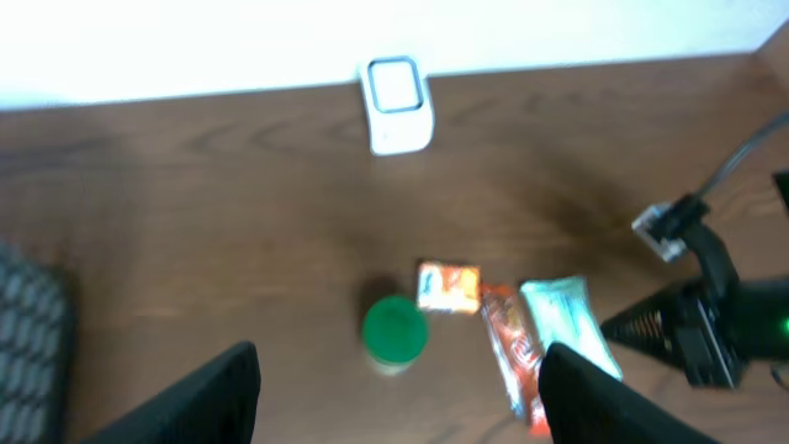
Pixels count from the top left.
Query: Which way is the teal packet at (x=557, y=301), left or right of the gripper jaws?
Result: My answer: right.
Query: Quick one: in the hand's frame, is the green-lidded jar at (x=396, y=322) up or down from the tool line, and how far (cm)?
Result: The TCP, moving up or down in the gripper's own frame to center on the green-lidded jar at (x=396, y=322), needs to go 19.3 cm down.
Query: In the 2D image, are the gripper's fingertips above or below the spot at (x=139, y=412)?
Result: In the 2D image, the gripper's fingertips are above the spot at (x=139, y=412).
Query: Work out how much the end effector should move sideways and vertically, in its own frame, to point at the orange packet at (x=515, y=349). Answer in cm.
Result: The sideways and vertical offset from the gripper's axis to the orange packet at (x=515, y=349) is 13.8 cm right and 26.7 cm down.
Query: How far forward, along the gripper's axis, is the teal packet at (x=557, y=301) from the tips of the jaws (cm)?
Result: Around 32.4 cm forward.
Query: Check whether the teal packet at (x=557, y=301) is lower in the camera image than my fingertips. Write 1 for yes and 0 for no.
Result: 0.
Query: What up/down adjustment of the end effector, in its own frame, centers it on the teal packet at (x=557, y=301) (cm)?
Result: The gripper's vertical error to the teal packet at (x=557, y=301), expressed in its own frame, is 22.8 cm down.
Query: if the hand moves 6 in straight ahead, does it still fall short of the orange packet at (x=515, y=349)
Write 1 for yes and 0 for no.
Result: 1
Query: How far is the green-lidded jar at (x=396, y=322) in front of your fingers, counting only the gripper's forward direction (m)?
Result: 0.244 m more.
